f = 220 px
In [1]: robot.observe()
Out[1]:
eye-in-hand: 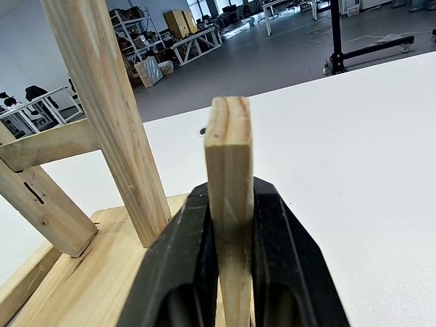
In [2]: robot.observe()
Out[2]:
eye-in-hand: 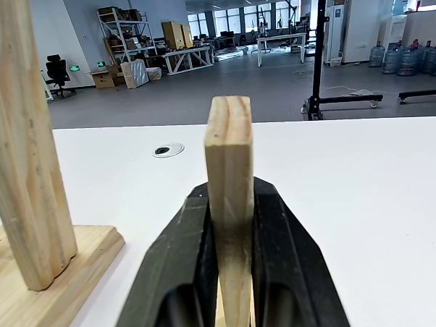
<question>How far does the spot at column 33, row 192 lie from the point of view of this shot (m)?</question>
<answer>0.144m</answer>
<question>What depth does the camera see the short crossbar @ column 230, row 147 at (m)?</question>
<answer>0.058m</answer>
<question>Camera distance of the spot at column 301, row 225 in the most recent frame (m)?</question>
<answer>0.062m</answer>
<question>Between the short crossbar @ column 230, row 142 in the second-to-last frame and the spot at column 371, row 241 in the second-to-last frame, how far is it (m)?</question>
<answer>0.165m</answer>
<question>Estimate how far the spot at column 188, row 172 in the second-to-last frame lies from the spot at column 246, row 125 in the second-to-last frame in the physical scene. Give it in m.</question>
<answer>0.277m</answer>
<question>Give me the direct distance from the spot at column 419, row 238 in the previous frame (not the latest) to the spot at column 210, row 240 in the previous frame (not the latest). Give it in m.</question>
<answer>0.170m</answer>
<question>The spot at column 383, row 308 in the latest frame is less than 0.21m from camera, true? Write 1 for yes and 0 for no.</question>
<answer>1</answer>
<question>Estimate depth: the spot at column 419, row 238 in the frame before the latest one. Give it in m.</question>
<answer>0.148m</answer>
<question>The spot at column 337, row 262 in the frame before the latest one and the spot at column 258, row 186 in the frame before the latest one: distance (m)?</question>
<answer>0.126m</answer>
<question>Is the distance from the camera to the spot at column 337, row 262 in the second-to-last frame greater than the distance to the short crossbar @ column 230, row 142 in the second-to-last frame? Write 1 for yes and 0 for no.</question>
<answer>1</answer>
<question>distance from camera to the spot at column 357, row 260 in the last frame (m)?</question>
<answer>0.173m</answer>
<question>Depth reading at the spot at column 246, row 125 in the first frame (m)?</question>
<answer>0.064m</answer>
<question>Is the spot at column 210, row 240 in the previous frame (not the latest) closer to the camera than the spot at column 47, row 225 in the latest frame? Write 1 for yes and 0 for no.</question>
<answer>1</answer>
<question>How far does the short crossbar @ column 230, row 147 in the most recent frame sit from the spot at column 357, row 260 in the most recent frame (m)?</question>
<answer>0.181m</answer>
